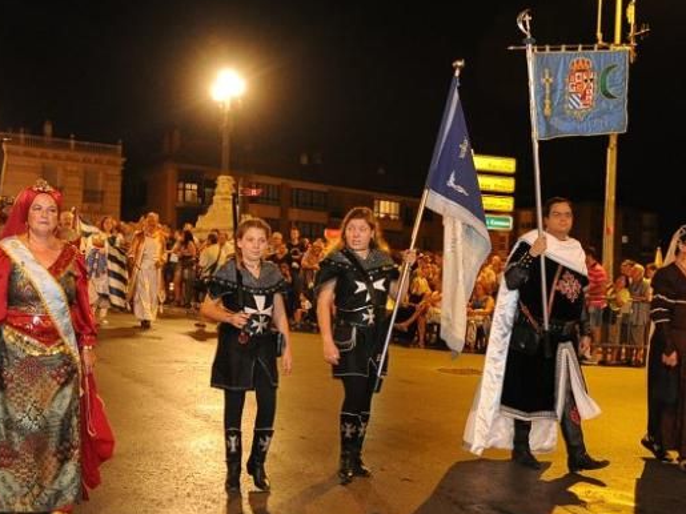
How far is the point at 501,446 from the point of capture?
7.68 metres

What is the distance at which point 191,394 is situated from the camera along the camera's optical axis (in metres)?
10.0

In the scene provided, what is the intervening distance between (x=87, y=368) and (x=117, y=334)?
11131 millimetres

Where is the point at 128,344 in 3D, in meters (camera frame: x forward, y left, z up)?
(14.72, 3.39, -1.38)

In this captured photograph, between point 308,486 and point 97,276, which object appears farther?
point 97,276

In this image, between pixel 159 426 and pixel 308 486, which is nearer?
pixel 308 486

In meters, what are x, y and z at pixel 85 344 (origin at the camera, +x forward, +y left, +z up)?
(5.44, 1.50, -0.51)

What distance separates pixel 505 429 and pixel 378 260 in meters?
1.88

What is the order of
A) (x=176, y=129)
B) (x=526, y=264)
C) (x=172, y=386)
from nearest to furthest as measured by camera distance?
1. (x=526, y=264)
2. (x=172, y=386)
3. (x=176, y=129)

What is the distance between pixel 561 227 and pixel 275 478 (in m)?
3.06

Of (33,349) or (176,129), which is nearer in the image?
(33,349)

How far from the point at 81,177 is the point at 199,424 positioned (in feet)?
198

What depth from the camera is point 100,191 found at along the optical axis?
6682 centimetres

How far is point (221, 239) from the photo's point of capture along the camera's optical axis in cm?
1683

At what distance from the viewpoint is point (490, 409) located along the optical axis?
302 inches

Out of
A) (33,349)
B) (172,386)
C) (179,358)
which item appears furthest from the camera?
(179,358)

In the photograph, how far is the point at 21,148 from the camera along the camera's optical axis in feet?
207

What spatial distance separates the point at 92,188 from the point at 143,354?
55.6m

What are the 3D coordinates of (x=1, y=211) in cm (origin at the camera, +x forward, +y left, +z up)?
(1366, 499, 67)

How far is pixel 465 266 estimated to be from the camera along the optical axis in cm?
773

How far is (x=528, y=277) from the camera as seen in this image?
7.61m

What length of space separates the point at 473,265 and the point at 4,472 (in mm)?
4060

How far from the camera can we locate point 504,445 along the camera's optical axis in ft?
25.2
